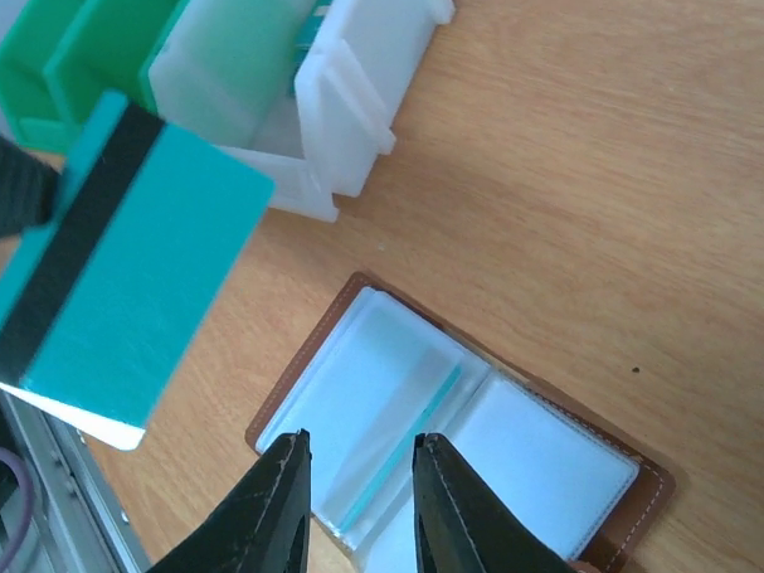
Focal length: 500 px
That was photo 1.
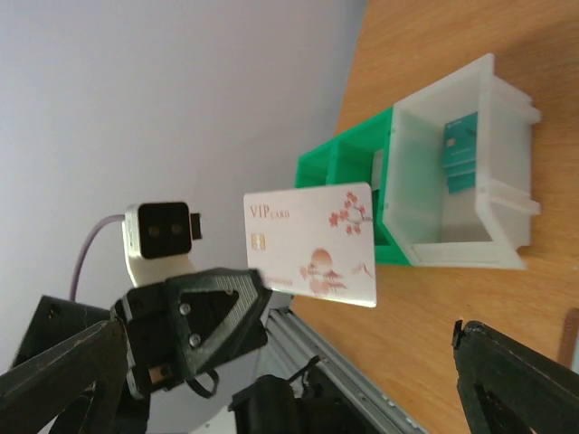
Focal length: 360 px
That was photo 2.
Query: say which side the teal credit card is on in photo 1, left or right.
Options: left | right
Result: left
